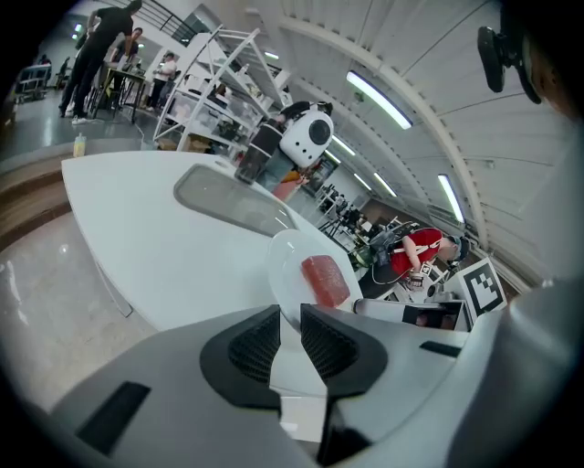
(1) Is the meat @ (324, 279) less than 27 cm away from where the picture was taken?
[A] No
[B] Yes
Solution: [B]
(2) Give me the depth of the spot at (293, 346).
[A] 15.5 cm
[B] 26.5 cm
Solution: [A]
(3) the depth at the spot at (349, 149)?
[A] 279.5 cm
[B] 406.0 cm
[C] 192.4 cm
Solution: [B]
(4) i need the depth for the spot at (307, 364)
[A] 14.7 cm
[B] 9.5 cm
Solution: [A]
